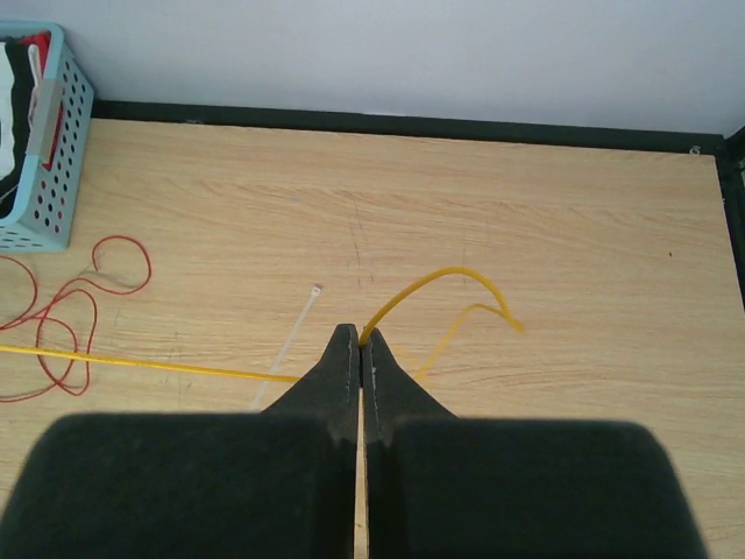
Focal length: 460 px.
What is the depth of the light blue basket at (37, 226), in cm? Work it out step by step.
Actual size ~ 21.0 cm
Edges: (47, 23), (47, 250)
Apparent size = 250 - 23 = 227 px
Depth = focal length * actual size / apparent size = 460 * 21.0 / 227 = 42.6 cm
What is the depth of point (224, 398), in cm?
40.4
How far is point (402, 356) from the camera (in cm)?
41.6
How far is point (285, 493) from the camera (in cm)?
3.2
